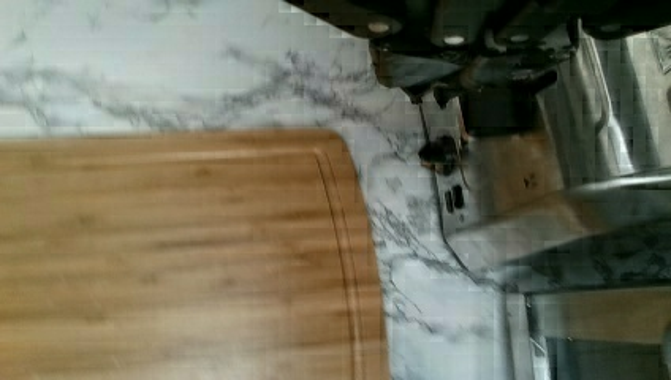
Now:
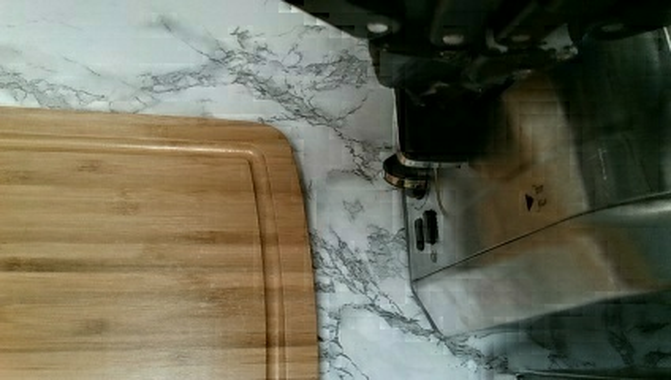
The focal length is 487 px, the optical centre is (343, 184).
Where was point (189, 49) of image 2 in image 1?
[255, 72]
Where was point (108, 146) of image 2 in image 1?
[213, 155]
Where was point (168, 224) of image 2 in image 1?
[265, 208]
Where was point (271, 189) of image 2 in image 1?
[334, 176]
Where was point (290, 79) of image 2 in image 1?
[335, 88]
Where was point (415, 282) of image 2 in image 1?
[447, 236]
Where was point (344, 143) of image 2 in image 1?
[382, 134]
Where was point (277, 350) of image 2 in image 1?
[352, 290]
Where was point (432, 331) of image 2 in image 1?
[460, 269]
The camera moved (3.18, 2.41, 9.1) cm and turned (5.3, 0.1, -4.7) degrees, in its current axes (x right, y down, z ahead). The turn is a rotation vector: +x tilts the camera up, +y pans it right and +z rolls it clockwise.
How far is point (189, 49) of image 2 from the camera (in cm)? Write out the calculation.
Match in image 1: (255, 72)
Lens distortion: small
With the camera's turn undone = (255, 72) rotated by (-5.3, -0.1, 4.7) degrees = (263, 112)
Shift in x = 263 − 189 = 74 px
Pixels from centre = 263 − 343 = -80 px
Depth = (focal length × move right − pixels from centre × move ahead) / shift = (487 × 3.18 − (-80) × 9.1) / 74 = (1548.66 − (-728)) / 74 = 2276.66 / 74 = 30.8 cm
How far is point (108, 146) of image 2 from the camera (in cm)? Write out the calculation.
Match in image 1: (213, 155)
Lens distortion: small
With the camera's turn undone = (213, 155) rotated by (-5.3, -0.1, 4.7) degrees = (213, 189)
Shift in x = 213 − 108 = 105 px
Pixels from centre = 213 − 343 = -130 px
Depth = (focal length × move right − pixels from centre × move ahead) / shift = (487 × 3.18 − (-130) × 9.1) / 105 = (1548.66 − (-1183)) / 105 = 2731.66 / 105 = 26.0 cm
